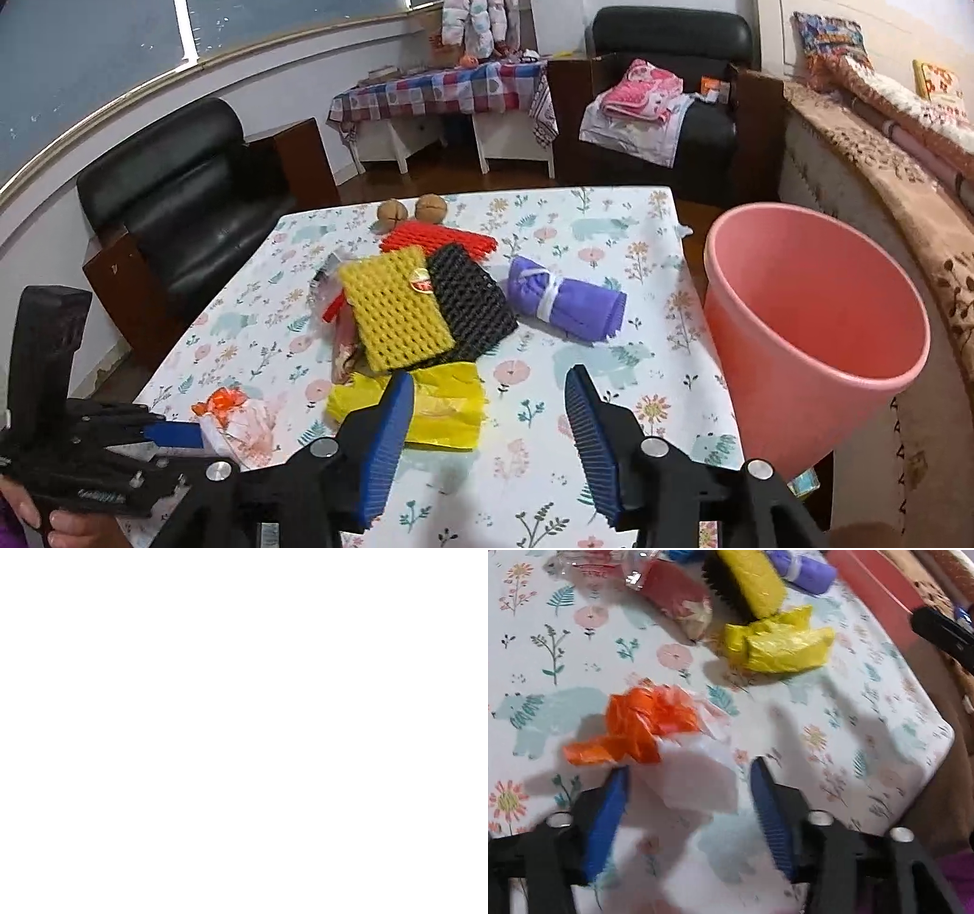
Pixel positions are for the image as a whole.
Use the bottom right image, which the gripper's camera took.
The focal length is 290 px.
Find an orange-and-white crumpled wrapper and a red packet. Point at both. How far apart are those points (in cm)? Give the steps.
Orange-and-white crumpled wrapper: pixel (647, 731), depth ~ 10.9 cm
Red packet: pixel (680, 595), depth ~ 19.2 cm
Difference in the image plane ~ 8.2 cm
Depth difference = 19.2 - 10.9 = 8.3 cm
Total distance = sqrt(difference in the image plane**2 + depth difference**2) = sqrt(8.2**2 + 8.3**2) = 11.7 cm
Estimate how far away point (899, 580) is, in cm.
41.8
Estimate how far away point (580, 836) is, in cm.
7.1
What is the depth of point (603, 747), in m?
0.108
